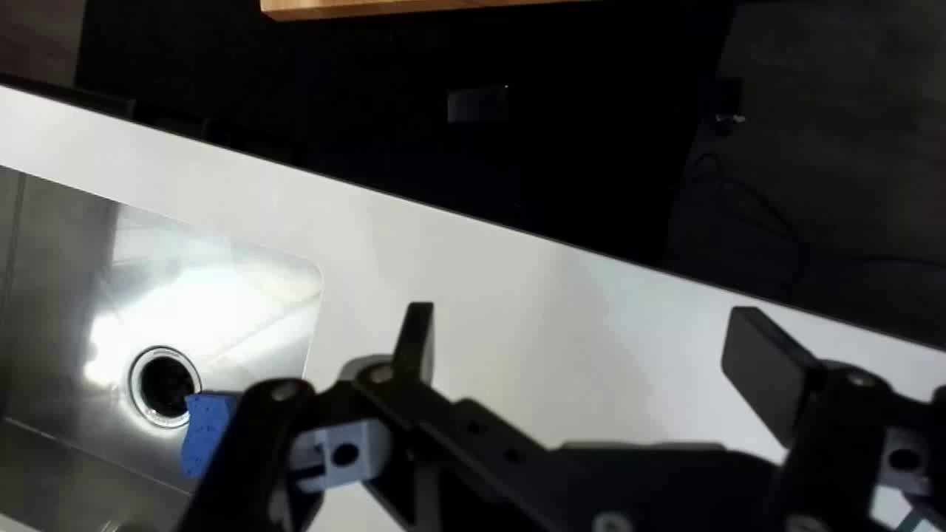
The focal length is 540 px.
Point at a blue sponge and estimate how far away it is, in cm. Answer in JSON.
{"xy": [205, 433], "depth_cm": 73.2}
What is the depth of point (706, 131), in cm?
133.5
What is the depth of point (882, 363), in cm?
42.2
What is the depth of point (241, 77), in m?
1.380
